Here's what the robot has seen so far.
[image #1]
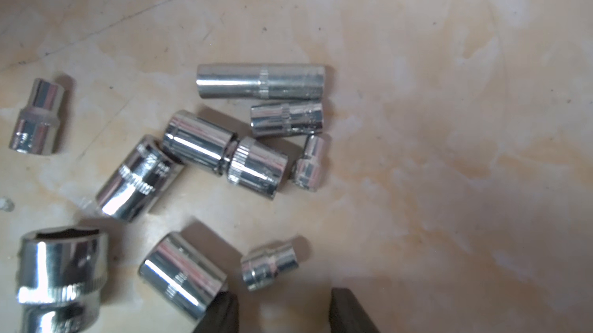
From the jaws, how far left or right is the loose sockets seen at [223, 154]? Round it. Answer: left: 2 cm
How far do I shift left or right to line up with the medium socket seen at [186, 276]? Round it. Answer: left: 3 cm
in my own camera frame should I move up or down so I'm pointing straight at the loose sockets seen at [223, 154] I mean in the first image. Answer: up
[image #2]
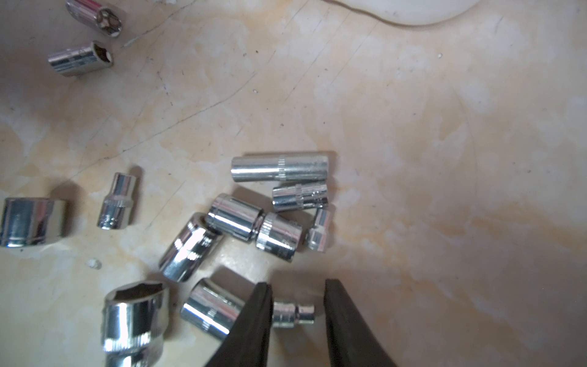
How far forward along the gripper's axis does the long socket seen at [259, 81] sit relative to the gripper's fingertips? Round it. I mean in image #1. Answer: 4 cm
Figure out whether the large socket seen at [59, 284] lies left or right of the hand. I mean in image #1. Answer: left
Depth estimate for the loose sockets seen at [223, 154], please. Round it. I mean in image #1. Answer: 9 cm
